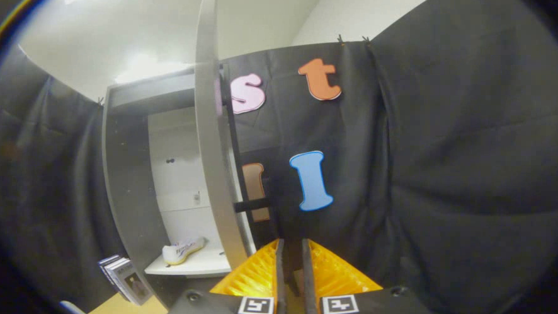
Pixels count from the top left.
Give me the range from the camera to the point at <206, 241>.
around 69.6 centimetres

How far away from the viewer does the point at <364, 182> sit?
around 87.7 centimetres

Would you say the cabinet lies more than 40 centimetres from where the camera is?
yes

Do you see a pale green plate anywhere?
no

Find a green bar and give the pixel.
not found

